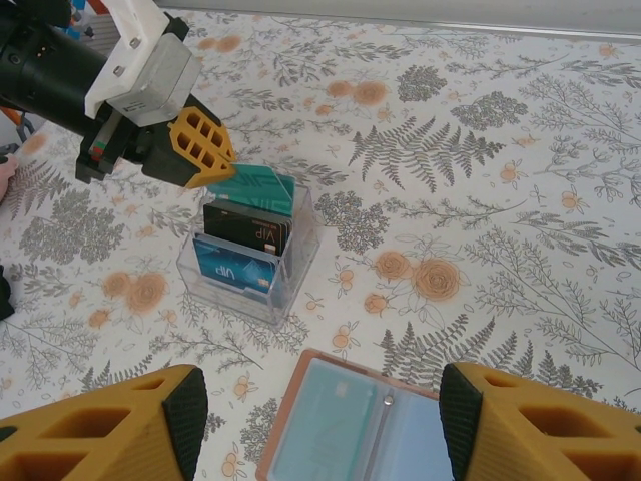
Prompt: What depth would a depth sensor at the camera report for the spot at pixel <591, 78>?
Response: roughly 410mm

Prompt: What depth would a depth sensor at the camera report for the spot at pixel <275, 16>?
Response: roughly 605mm

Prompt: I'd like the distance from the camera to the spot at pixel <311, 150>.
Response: roughly 453mm

